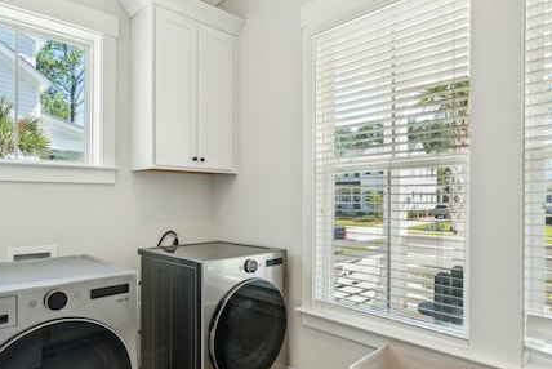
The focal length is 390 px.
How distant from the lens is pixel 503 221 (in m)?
1.59

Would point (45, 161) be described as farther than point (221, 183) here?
No

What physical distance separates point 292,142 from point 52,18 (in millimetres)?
1508

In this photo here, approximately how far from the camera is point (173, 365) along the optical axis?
1994mm

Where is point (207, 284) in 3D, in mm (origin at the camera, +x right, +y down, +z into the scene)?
(-329, 476, 1841)

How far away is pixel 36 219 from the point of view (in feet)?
6.84

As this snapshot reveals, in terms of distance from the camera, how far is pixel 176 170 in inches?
98.0

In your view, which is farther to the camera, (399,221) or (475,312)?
(399,221)

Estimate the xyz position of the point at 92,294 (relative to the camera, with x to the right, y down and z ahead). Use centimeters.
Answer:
(-69, 41, 143)

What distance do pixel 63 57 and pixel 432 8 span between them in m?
2.02

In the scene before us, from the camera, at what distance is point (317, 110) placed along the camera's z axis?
2276 millimetres

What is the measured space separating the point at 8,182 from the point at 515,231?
2.36m

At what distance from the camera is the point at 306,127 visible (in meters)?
2.30

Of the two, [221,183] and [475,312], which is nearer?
[475,312]

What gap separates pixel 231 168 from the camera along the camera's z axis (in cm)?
268

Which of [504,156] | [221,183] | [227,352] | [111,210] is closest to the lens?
[504,156]

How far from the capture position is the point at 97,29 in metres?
2.34

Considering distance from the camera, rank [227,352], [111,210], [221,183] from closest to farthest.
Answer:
[227,352] < [111,210] < [221,183]

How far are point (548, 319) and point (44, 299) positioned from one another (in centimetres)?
183

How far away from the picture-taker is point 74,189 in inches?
87.8

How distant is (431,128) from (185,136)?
1395mm

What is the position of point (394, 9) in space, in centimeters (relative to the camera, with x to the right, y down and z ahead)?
(56, -84, 197)

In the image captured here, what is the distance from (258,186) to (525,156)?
4.85 feet
